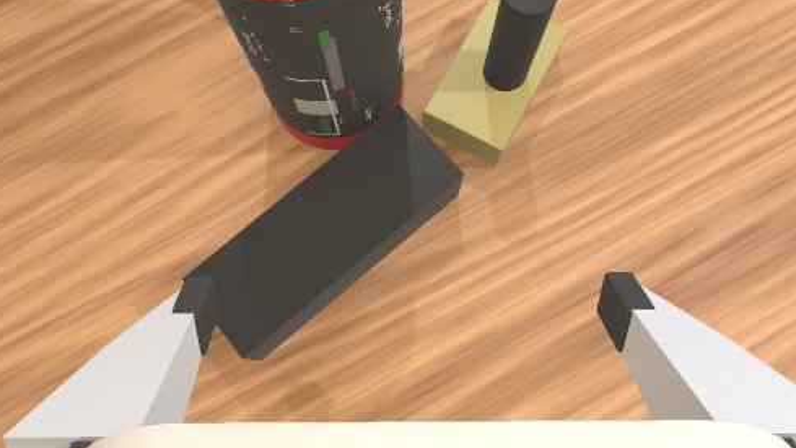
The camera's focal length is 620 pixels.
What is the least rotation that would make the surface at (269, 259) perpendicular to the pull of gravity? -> 0 degrees
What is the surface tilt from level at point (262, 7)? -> 90 degrees
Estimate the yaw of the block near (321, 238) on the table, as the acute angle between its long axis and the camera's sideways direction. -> 40 degrees
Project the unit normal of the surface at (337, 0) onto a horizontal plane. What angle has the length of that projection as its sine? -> 90 degrees
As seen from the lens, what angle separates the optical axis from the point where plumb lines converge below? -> 13 degrees
